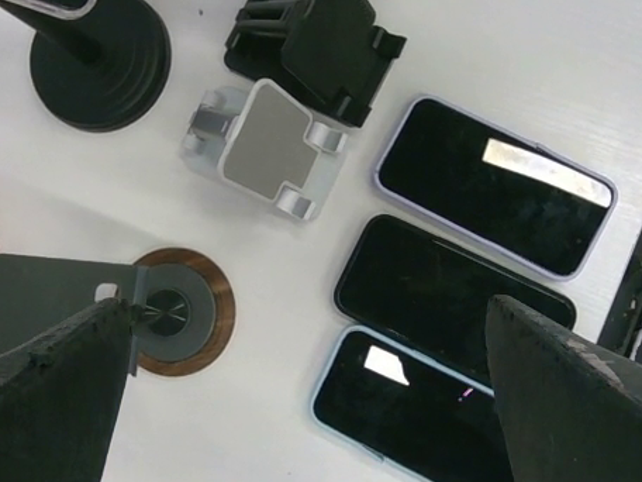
Judge whether point (335, 143) lies more than 60 cm away from the camera. True or false? false
Estimate how far from the lens point (324, 350) is. Answer in cm. 42.9 cm
How far from the camera would you say point (611, 322) is? Answer in cm. 40.2 cm
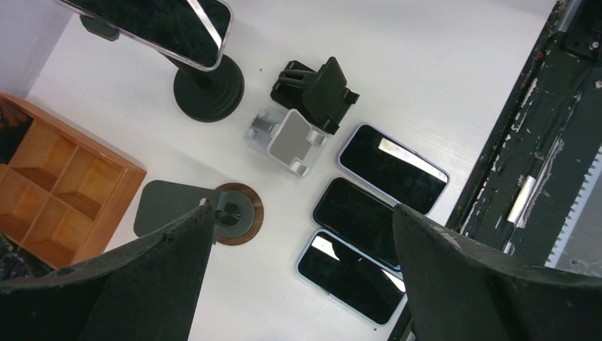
Judge whether point (208, 131) lies more than 80 cm away from the camera. True or false? false
Estimate how far from the lens point (176, 45) is. Answer in cm. 30.1 cm
How far from the camera would you say point (8, 183) is? Answer in cm. 46.7 cm
